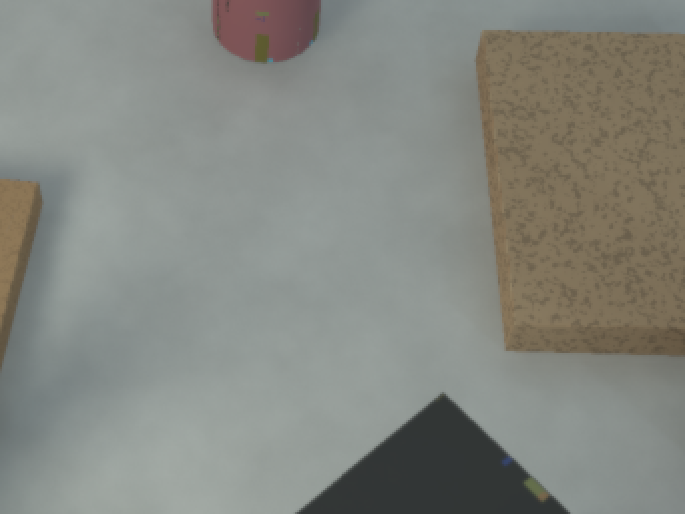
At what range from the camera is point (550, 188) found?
0.721 meters

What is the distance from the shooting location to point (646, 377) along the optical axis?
69.3cm

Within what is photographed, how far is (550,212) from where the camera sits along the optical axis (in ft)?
2.338

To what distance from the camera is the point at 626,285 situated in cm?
69.0

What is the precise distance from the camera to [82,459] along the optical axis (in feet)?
2.113

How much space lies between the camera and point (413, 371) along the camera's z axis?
685 mm

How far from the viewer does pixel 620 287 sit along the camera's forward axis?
2.259 ft

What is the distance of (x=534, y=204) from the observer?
0.715m
